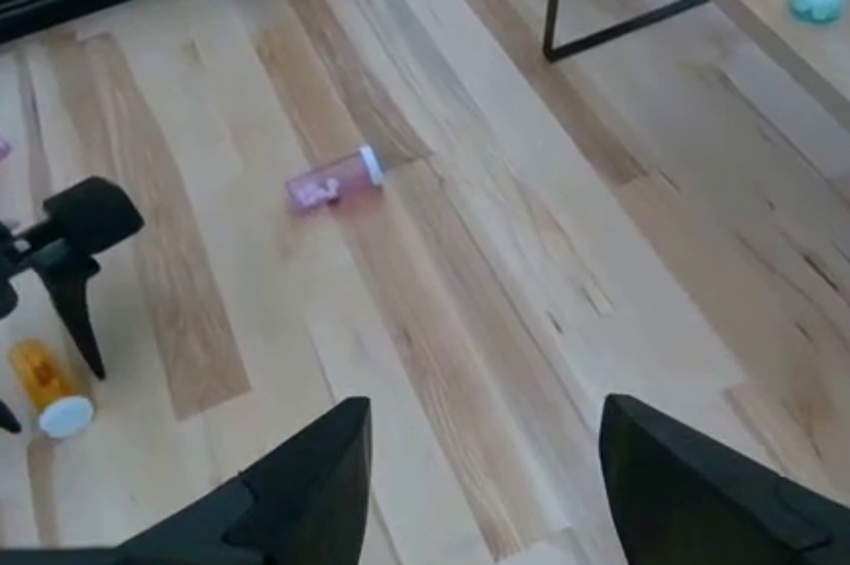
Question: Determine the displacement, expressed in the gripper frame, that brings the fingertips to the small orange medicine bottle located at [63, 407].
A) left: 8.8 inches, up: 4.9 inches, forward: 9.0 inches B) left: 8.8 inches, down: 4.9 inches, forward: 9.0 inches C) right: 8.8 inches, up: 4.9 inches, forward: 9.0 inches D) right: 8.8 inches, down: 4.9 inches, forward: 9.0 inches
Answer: B

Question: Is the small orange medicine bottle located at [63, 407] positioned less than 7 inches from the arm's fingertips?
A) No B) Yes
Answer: A

